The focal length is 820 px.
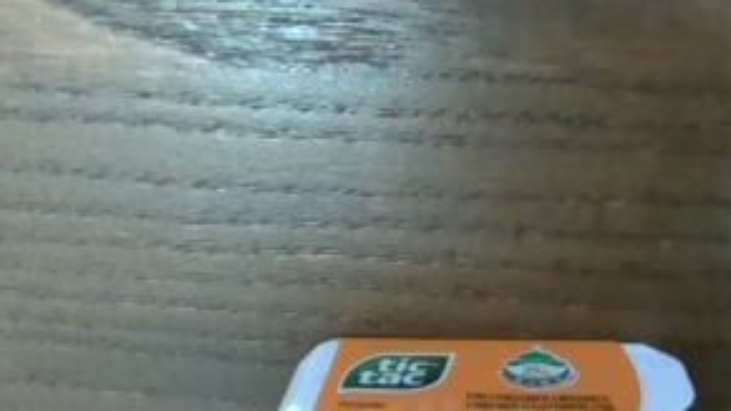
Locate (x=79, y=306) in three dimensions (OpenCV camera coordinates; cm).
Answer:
(-3.2, 1.1, 9.5)

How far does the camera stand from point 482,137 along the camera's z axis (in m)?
0.08

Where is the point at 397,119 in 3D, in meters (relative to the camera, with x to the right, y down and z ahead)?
(0.003, -0.009, 0.083)

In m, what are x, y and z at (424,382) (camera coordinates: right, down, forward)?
(0.006, 0.017, 0.077)

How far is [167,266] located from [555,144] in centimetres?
4.4

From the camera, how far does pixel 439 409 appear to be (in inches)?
2.85

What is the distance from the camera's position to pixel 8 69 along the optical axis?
0.09 meters

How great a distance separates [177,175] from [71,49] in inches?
0.63

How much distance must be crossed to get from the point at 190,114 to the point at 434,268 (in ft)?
0.10

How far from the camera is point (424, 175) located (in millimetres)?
84

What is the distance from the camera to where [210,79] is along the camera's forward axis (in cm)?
8.5

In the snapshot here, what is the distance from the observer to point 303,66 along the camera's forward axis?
0.08m

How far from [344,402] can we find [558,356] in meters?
0.02

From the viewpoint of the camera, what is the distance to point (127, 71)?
0.283ft

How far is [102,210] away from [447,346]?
4.0cm

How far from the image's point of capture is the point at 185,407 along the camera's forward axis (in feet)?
0.32

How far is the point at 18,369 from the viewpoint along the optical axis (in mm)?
98

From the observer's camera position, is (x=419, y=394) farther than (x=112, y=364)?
No
